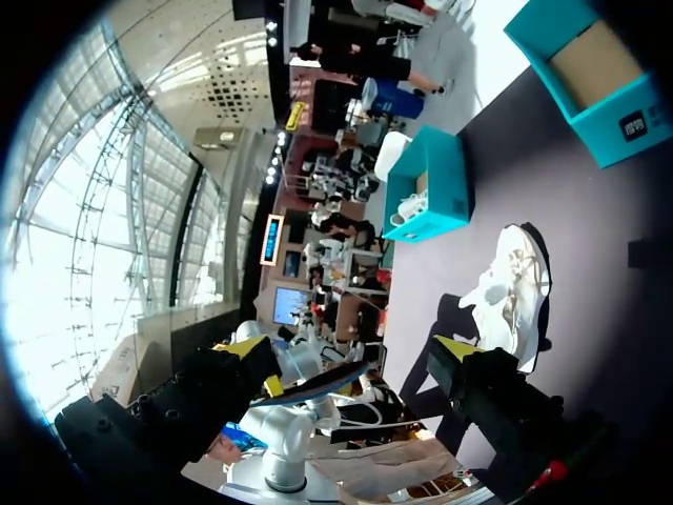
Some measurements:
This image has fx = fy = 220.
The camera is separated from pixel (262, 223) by 267.6 in.
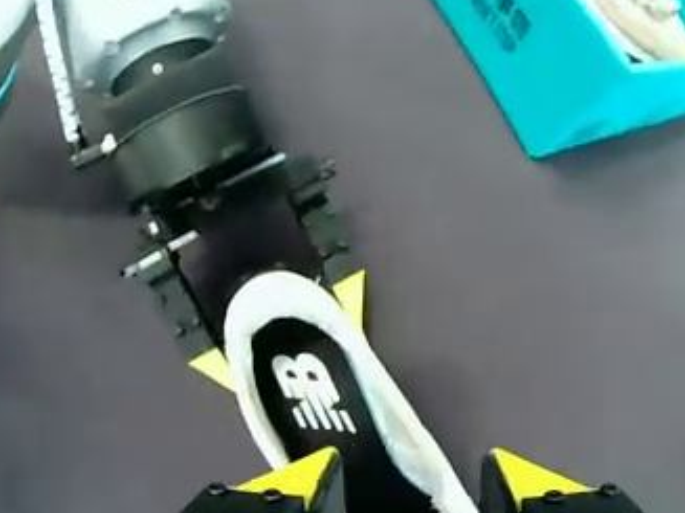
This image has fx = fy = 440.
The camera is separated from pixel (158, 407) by 11.0 in.
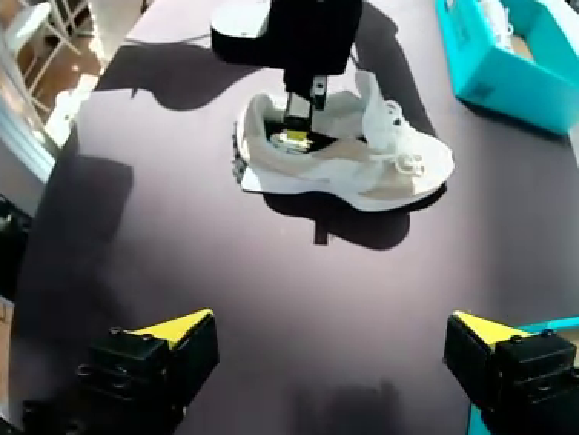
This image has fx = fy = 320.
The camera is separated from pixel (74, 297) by 13.6 in.
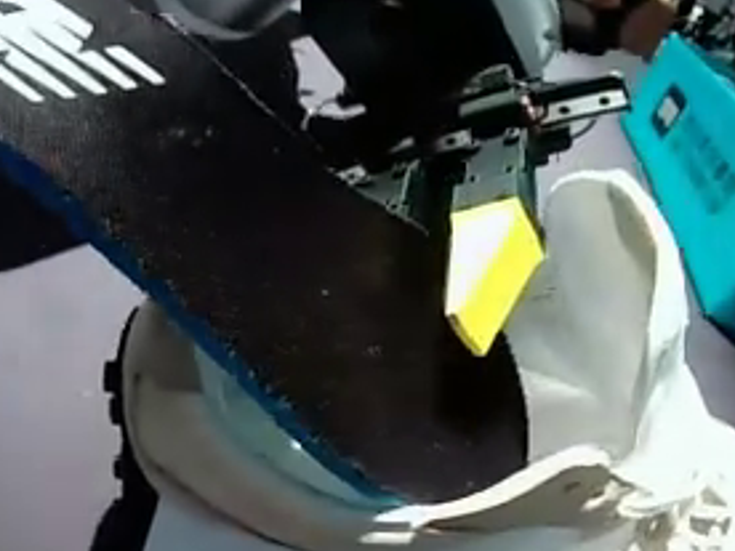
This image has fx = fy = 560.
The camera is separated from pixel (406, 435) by 4.7 in.
